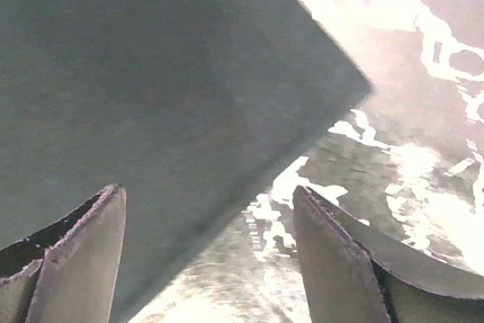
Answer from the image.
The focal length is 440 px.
How far to the left or right of where the gripper is pointing is the black fabric at x=66, y=32? (in millimeters) A rough figure will do. left: 53
How far is the black fabric at x=66, y=32 beyond where the jaws currently end, along the gripper axis? (in millimeters) A rough figure will do. Number only. 56
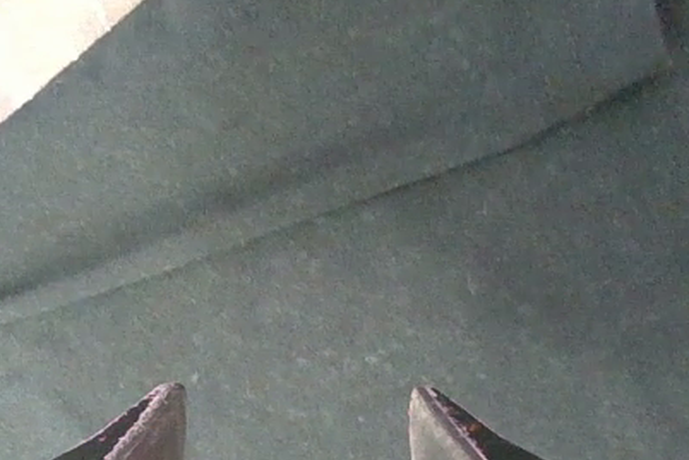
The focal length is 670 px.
How far to the left or right of where the gripper is pointing is the black cloth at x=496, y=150? (in millimeters) A rough figure will do. right: 44
How far is the black cloth beyond where the jaws currently end, along the gripper axis? (in millimeters) A rough figure will do. Number only. 41
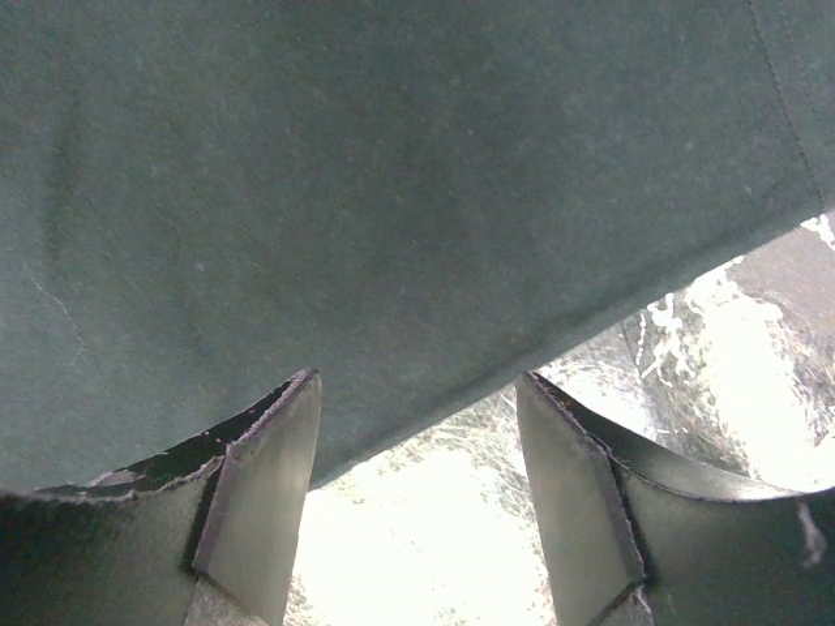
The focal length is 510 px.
How far to the left or right of where the gripper is pointing is the black fabric at x=405, y=198? (in millimeters) A rough figure will do. left: 3
How far is the black fabric at x=405, y=198 beyond where the jaws currently end, along the gripper axis? (in millimeters) A rough figure will do. Number only. 42
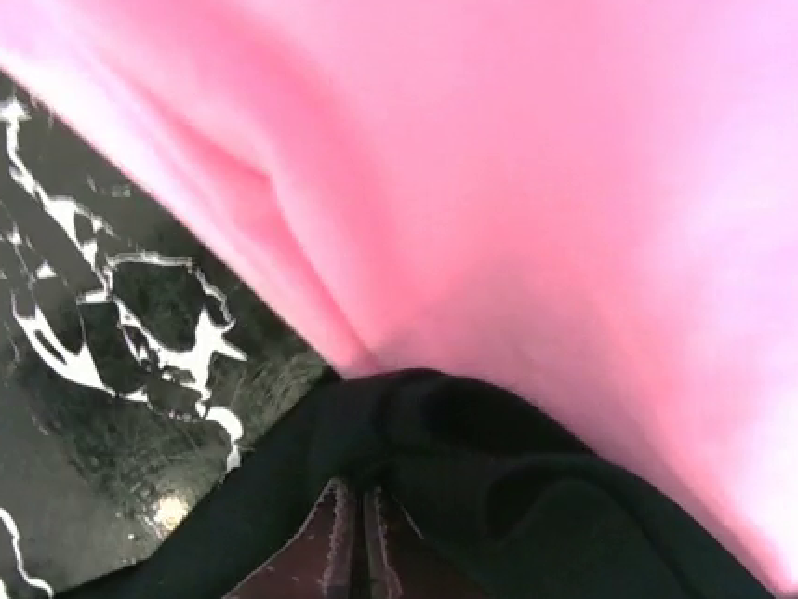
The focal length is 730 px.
How far to the left or right of where the gripper is pointing is the black cloth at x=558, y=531? (in millimeters) A rough figure will do. right: 39
